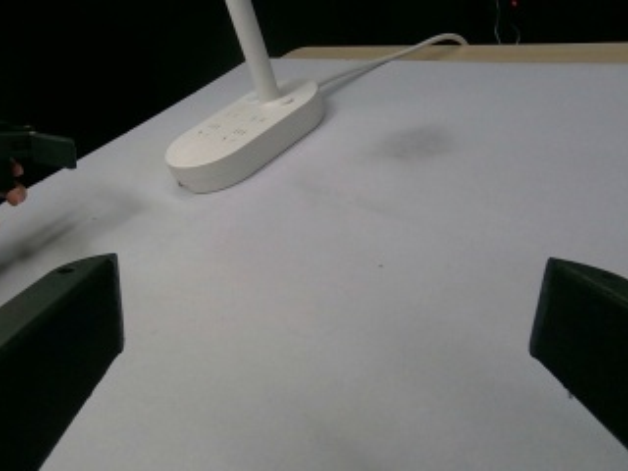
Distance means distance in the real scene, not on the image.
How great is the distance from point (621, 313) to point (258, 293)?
21.7cm

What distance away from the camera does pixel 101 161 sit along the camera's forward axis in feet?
1.76

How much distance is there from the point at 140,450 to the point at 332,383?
0.334 feet

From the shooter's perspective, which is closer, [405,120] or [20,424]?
[20,424]

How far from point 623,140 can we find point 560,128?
0.04m

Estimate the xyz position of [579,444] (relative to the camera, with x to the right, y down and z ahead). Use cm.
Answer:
(9.8, 7.7, 16.4)

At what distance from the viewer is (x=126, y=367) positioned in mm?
250

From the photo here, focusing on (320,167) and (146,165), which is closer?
(320,167)

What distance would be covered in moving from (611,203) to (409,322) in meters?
0.14

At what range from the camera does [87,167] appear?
1.749 ft

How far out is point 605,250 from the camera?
0.746 feet

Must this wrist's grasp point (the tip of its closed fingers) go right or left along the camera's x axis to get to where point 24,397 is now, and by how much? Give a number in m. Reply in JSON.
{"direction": "left", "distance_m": 0.043}

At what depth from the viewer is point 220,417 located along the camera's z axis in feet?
0.69

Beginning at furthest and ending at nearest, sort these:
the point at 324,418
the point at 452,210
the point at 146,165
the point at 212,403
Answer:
the point at 146,165 → the point at 452,210 → the point at 212,403 → the point at 324,418

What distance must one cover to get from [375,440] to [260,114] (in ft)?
1.06

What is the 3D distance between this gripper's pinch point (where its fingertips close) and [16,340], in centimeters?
7.0

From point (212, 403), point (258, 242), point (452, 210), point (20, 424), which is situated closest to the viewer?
point (20, 424)

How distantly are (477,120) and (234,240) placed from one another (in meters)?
0.22

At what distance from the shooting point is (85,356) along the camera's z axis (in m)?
0.08

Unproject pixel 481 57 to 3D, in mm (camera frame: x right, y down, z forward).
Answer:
(192, -205, 505)

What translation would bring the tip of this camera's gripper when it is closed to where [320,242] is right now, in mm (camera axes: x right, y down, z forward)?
(4, -2, 181)

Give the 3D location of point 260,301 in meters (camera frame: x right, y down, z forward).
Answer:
(-0.034, 0.041, 0.265)

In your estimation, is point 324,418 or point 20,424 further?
point 324,418

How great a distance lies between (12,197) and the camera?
359 millimetres

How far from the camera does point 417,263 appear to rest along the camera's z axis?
0.835ft

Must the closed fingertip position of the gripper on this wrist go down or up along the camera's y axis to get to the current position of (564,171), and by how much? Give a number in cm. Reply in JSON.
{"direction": "up", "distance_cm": 4.7}

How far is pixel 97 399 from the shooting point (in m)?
0.24
